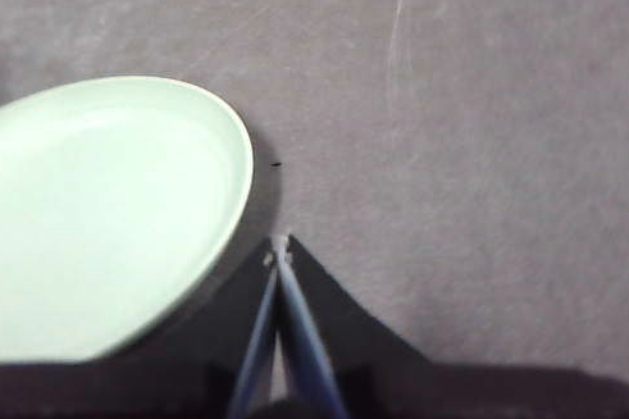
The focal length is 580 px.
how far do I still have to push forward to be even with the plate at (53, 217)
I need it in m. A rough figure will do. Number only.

0.15

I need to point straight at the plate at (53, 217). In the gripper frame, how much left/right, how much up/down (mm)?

left 119, down 76

